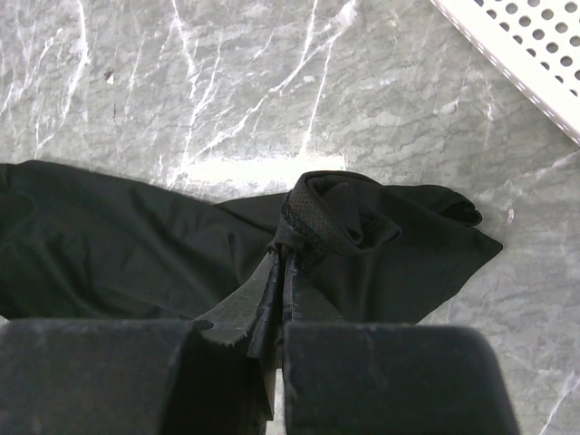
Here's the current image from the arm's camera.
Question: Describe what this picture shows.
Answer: A gripper is pinching a piece of black fabric on a grey marbled surface, with part of a white object with holes in the top right corner.

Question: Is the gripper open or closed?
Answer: Closed, pinching the fabric

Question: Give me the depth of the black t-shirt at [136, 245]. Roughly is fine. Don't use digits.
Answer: Thirteen inches.

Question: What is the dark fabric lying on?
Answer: The dark fabric is lying on a grey marble-patterned surface.

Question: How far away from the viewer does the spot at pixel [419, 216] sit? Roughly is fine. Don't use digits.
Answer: Ten inches.

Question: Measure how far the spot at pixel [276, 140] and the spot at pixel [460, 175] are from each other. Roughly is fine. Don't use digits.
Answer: Six inches.

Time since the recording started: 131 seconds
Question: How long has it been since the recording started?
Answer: 131 seconds

